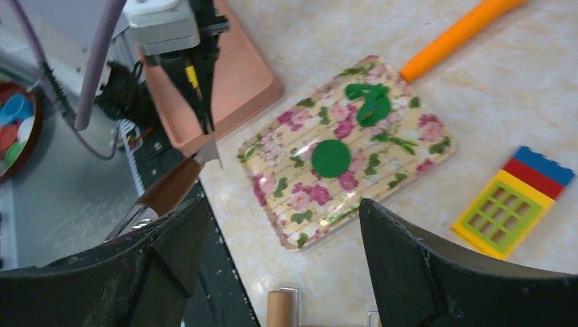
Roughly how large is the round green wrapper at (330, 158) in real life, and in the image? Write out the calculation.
Physical span ≈ 6.2 cm
Opposite edges: (311, 158), (350, 158)
Span in the image = 350 - 311 = 39 px
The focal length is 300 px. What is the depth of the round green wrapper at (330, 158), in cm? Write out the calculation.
Distance = focal length × physical span / span in the image = 300 × 6.2 / 39 = 47.7 cm
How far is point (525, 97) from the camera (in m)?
0.408
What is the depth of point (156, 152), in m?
0.598
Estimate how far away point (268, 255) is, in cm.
46.7
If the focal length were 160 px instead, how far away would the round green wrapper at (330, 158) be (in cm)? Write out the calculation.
Distance = focal length × physical span / span in the image = 160 × 6.2 / 39 = 25.4 cm
